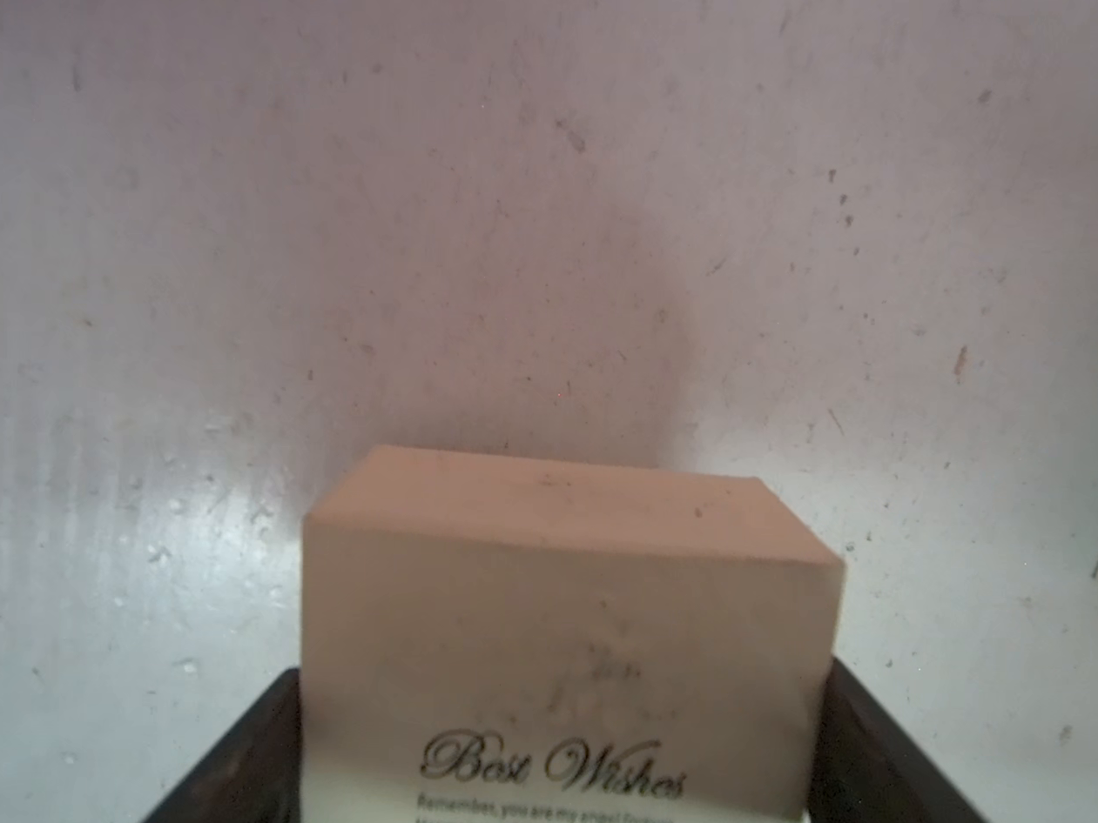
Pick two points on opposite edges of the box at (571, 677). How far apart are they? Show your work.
True size ≈ 7.6 cm
Opposite edges: (302, 673), (824, 682)
Size in pixels = sqrt((824 - 302)^2 + (682 - 673)^2) = 522 px
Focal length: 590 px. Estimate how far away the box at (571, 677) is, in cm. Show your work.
Distance from the camera = focal length * true size / size in pixels = 590 * 7.6 / 522 = 8.6 cm
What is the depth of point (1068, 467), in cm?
17.3
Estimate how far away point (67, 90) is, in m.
0.098
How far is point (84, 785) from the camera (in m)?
0.129
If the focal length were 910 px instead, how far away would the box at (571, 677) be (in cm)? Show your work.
Distance from the camera = focal length * true size / size in pixels = 910 * 7.6 / 522 = 13.2 cm
